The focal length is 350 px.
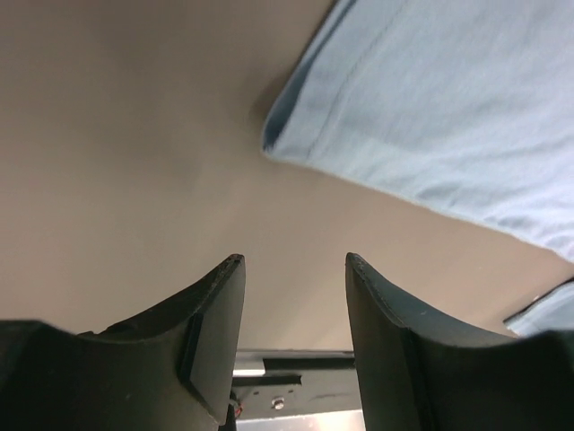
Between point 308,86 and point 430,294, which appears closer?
point 308,86

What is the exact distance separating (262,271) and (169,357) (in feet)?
0.54

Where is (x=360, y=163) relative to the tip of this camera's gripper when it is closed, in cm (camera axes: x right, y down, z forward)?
(3.3, -4.5, 2.3)

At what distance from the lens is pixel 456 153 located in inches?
7.35

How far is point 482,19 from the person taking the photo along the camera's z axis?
13.8 cm

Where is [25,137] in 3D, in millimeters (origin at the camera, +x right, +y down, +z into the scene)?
(-100, -29, 131)

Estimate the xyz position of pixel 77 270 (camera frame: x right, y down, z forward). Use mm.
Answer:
(-115, 29, 186)

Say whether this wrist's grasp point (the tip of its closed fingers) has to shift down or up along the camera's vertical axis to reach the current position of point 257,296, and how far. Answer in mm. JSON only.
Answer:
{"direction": "down", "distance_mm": 37}

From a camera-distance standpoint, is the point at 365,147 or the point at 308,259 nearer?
the point at 365,147

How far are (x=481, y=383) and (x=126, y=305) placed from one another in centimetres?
21.7

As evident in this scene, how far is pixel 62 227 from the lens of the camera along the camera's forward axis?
0.538 ft

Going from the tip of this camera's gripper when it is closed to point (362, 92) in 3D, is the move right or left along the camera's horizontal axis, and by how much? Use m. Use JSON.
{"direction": "right", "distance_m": 0.029}

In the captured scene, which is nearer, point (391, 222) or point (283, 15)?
point (283, 15)

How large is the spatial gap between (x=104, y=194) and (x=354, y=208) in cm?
13.0

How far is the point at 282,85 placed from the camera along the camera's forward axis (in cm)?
14.0

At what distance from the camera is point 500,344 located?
4.0 centimetres

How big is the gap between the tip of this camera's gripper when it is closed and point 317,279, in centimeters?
10.3

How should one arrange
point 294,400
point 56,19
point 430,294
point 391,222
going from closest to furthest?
point 56,19, point 391,222, point 430,294, point 294,400

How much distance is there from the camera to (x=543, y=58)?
0.516 ft

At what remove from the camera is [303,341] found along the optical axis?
31.6 centimetres

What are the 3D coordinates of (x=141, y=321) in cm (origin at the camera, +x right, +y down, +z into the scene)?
(-3.3, 2.3, 7.7)

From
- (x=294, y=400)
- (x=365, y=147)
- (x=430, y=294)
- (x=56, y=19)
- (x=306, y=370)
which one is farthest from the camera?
(x=294, y=400)

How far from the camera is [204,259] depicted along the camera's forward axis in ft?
0.67

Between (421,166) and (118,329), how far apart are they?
0.16 meters

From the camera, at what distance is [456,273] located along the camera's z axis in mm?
293

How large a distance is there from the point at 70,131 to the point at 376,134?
12.8 cm

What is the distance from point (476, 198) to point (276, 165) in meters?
0.13
